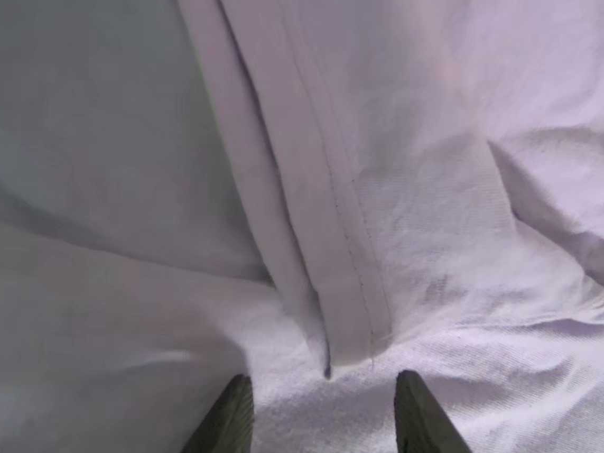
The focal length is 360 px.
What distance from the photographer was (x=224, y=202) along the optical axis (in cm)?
9.9

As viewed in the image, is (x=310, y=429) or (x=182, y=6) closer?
(x=182, y=6)

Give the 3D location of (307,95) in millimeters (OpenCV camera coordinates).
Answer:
(2, -33, 92)

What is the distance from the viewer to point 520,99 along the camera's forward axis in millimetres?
114

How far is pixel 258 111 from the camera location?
3.63 inches

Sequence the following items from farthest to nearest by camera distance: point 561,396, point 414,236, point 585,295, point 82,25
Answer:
point 561,396 → point 585,295 → point 414,236 → point 82,25

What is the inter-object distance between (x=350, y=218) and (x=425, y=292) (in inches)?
1.24

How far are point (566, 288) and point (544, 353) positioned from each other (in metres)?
0.031

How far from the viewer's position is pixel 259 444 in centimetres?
11.7

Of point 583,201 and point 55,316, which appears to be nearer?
point 55,316

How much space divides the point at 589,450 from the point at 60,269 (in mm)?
229

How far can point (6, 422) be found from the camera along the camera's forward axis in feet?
0.321

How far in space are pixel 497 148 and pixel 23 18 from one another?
0.133 metres

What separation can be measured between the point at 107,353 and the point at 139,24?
0.078m

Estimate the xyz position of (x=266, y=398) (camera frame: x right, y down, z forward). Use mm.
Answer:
(-10, 49, 115)

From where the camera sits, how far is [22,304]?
3.62 inches

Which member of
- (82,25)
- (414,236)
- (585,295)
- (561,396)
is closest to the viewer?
(82,25)

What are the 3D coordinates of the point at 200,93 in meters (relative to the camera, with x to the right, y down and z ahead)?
(-0.025, -0.032, 0.089)

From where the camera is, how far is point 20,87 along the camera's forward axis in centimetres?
7.9

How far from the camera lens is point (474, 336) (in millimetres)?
126

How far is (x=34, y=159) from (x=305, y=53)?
6.8cm

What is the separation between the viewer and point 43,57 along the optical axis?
79 millimetres

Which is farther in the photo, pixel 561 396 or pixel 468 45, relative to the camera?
pixel 561 396
